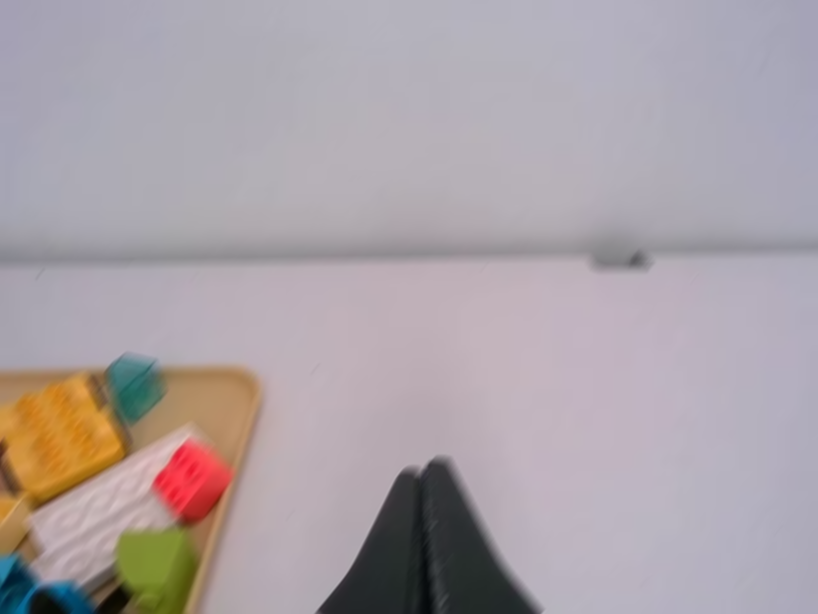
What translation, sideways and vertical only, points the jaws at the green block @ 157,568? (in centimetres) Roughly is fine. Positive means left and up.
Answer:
(12, -14)
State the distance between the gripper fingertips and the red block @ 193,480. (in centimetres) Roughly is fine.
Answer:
24
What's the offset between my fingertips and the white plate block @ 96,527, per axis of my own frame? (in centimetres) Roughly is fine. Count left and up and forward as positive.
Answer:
(18, -15, 12)
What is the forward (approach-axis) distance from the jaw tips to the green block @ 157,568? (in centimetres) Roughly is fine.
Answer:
9
